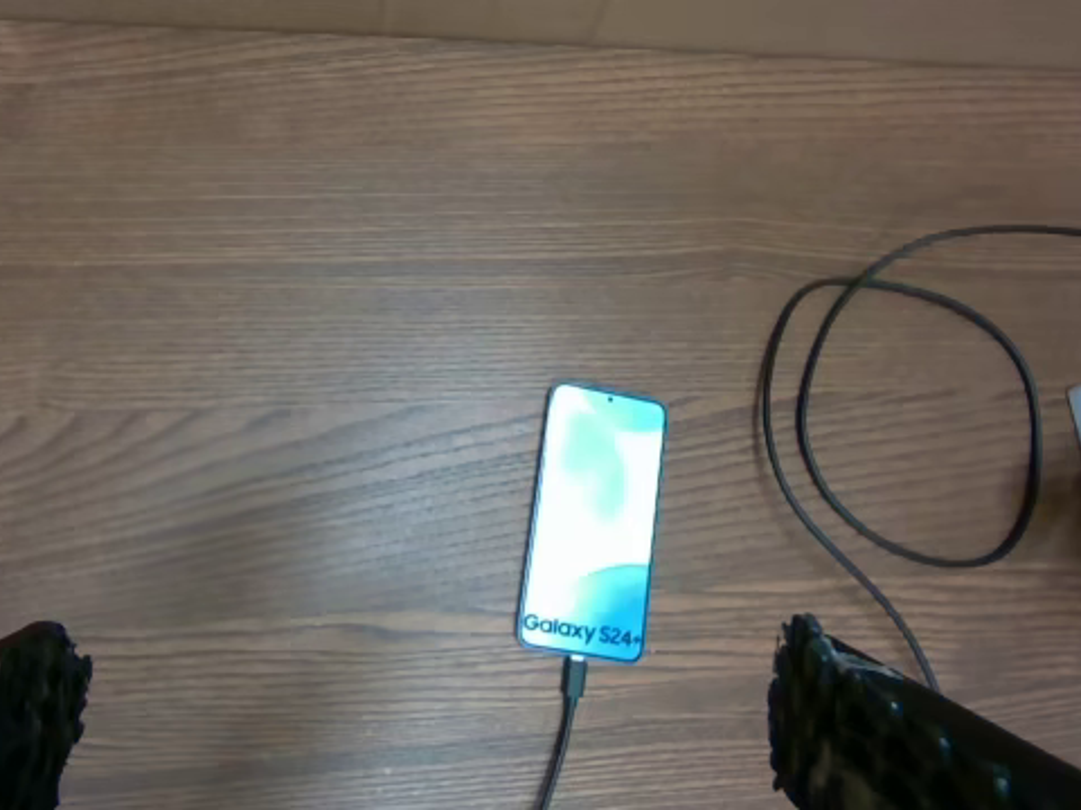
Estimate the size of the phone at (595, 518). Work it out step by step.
Actual size ~ 15.7 cm
Edges: (577, 653), (613, 392)
Size in the image = sqrt((613 - 577)**2 + (653 - 392)**2) = 263 px
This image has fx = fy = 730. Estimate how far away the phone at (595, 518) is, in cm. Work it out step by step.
Depth = focal length * actual size / size in the image = 730 * 15.7 / 263 = 43.6 cm
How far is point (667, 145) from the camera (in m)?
0.508
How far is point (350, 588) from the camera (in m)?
0.415
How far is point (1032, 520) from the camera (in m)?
0.487
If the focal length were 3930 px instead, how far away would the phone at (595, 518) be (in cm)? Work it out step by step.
Depth = focal length * actual size / size in the image = 3930 * 15.7 / 263 = 234.6 cm
